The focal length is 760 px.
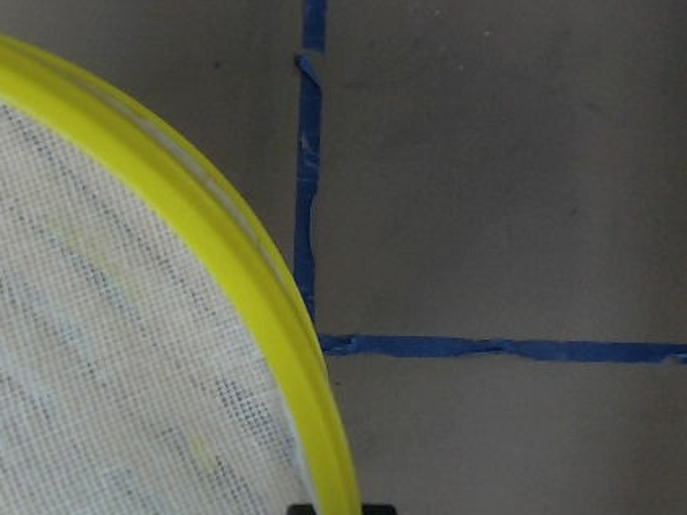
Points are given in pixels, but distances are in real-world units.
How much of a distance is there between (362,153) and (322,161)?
19mm

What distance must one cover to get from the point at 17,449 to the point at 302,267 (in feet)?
0.65

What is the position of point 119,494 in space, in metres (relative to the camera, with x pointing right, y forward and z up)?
(-0.050, 0.165, -0.053)

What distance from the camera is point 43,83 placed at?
0.12m

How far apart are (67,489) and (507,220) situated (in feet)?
0.81

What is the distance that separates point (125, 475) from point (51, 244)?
0.177 feet

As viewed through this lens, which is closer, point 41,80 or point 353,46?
point 41,80

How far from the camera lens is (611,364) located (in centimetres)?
36.8

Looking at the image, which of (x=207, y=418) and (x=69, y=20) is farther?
(x=69, y=20)

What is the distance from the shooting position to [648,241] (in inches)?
14.34

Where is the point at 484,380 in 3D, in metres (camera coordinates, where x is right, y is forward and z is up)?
(0.067, 0.362, -0.059)

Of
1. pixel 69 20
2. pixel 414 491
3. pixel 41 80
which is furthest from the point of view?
pixel 414 491

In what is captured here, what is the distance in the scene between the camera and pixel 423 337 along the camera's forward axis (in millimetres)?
357

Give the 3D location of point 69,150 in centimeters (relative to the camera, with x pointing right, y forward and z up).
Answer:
(-5.6, 15.2, 2.2)

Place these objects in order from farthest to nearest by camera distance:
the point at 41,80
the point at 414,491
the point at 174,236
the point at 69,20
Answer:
the point at 414,491, the point at 69,20, the point at 174,236, the point at 41,80

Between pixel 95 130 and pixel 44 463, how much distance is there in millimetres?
83

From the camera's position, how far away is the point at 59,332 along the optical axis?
0.16 metres

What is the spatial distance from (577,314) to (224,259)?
0.889 ft

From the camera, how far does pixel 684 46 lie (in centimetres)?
35.7

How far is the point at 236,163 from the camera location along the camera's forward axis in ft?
1.12

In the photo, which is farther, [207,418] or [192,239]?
[207,418]

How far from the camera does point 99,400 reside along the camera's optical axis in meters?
0.16

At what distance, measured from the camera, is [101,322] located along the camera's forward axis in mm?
160
